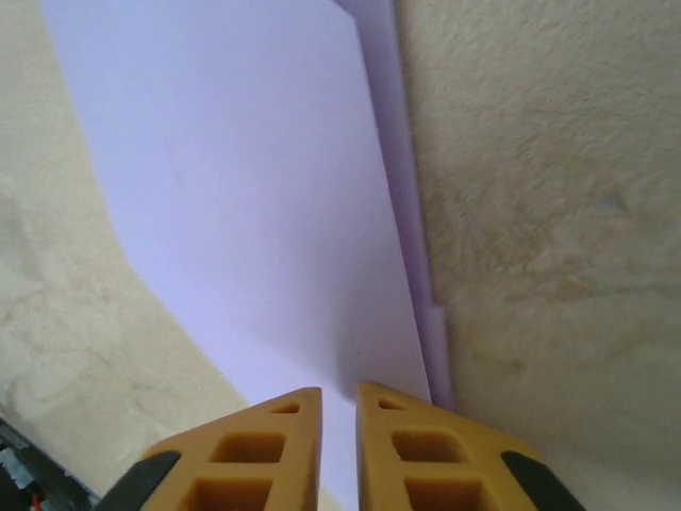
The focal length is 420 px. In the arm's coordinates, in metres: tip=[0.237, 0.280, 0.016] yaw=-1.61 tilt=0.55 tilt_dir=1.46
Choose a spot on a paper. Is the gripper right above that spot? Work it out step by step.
Paper: pixel (226, 114)
Spot straight below the gripper: (351, 391)
Error right in the picture ≈ -0.029 m
Error up in the picture ≈ 0.060 m
Picture right, in the arm's axes = (cos(yaw), sin(yaw)) = (cos(-1.61), sin(-1.61)) = (-0.039, -0.999)
Picture up, in the arm's axes = (-sin(yaw), cos(yaw)) = (0.999, -0.039)
Move = error right · picture right + error up · picture up = -0.029 · (-0.039, -0.999) + 0.060 · (0.999, -0.039) = (0.061, 0.027) m
New position = tip + move = (0.237, 0.280) + (0.061, 0.027) = (0.298, 0.307) m
Length of the move = √(0.061² + 0.027²) = 0.067 m
Lined up (within 0.02 m)? 0.067 ≥ 0.02, so no
